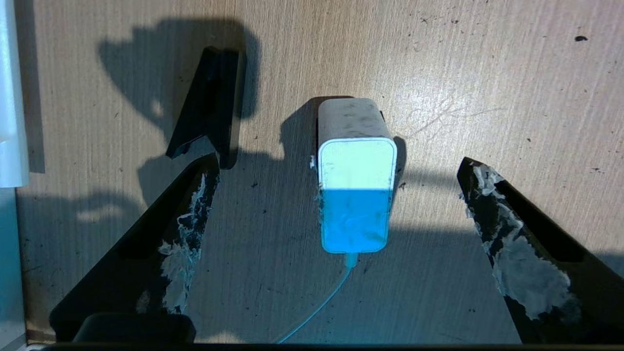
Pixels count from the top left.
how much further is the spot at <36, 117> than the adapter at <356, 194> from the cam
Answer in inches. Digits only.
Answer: 2.1
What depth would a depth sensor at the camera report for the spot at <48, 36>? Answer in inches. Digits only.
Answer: 6.3
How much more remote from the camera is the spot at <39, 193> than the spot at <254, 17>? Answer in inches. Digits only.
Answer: 1.1
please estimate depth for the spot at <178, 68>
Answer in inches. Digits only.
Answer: 6.4
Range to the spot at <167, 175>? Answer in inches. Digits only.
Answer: 7.0
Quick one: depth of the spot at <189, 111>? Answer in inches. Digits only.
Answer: 6.3
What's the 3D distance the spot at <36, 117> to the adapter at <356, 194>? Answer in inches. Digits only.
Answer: 7.1
